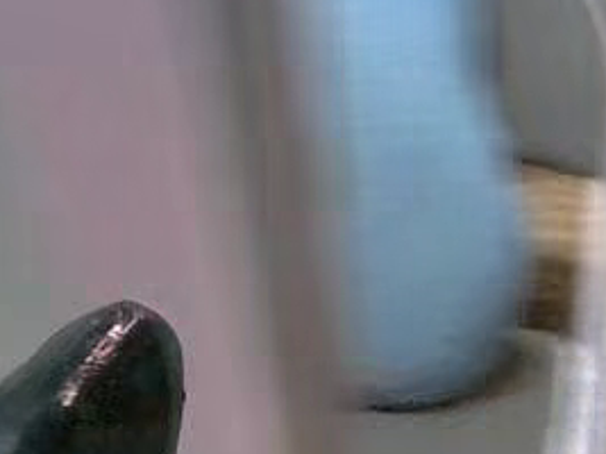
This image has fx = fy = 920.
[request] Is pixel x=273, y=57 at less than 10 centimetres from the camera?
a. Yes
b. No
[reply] b
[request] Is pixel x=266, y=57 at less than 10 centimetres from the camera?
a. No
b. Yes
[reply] a
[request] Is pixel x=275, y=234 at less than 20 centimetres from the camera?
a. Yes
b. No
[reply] b
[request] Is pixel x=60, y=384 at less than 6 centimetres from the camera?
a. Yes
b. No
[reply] b
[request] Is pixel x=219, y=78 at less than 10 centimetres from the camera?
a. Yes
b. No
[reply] b
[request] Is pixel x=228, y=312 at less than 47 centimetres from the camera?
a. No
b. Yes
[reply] b
